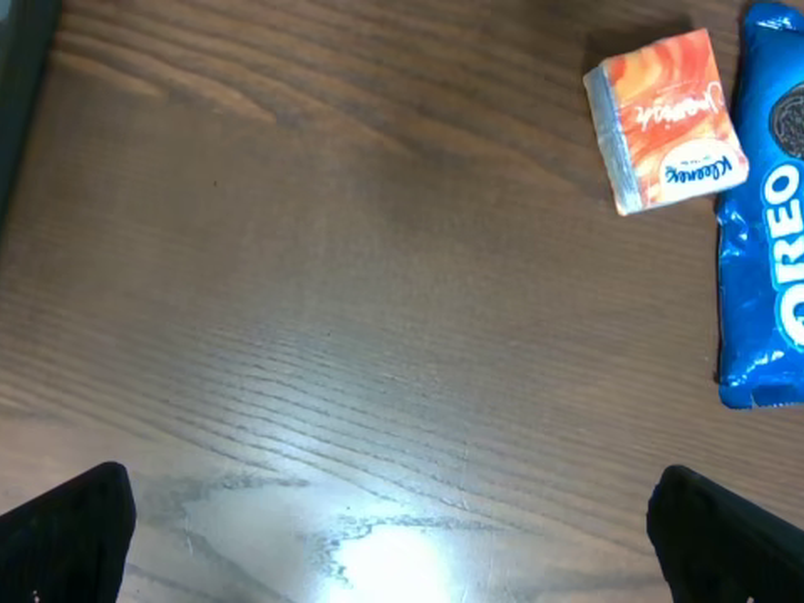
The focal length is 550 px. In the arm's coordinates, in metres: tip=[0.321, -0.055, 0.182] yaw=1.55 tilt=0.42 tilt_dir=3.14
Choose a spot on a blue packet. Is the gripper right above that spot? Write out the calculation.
Blue packet: at (803, 111)
Spot straight below the gripper: (389, 352)
Offset right in the picture ~ 0.186 m
Offset up in the picture ~ 0.117 m
Picture right, in the arm's axes = (cos(yaw), sin(yaw)) = (cos(1.55), sin(1.55)) = (0.021, 1.000)
Picture up, in the arm's axes = (-sin(yaw), cos(yaw)) = (-1.000, 0.021)
Move = offset right * picture right + offset up * picture up = 0.186 * (0.021, 1.000) + 0.117 * (-1.000, 0.021) = (-0.113, 0.188) m
Target = tip + move = (0.321, -0.055) + (-0.113, 0.188) = (0.208, 0.133) m
Distance to move = sqrt((-0.113)**2 + 0.188**2) = 0.219 m
Lined up (within 0.02 m)? 0.219 >= 0.02, so no
